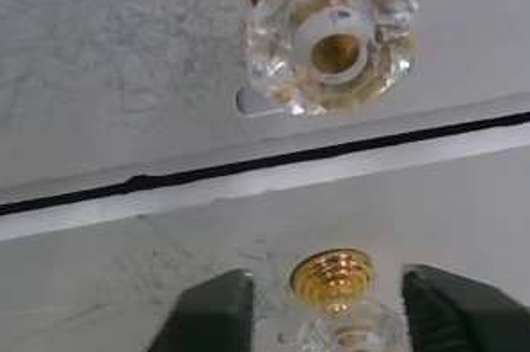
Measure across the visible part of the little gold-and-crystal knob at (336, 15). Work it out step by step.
Physical size ≈ 1.7 cm
Edges: (249, 15), (413, 15)
Size in pixels = 413 - 249 = 164 px
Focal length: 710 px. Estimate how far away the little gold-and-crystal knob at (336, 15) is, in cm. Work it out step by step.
Distance from the camera = focal length * physical size / size in pixels = 710 * 1.7 / 164 = 7.4 cm
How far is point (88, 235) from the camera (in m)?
0.103
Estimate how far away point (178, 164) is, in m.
0.098
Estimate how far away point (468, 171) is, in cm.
10.7
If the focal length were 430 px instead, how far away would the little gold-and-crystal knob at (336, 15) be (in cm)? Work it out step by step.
Distance from the camera = focal length * physical size / size in pixels = 430 * 1.7 / 164 = 4.5 cm
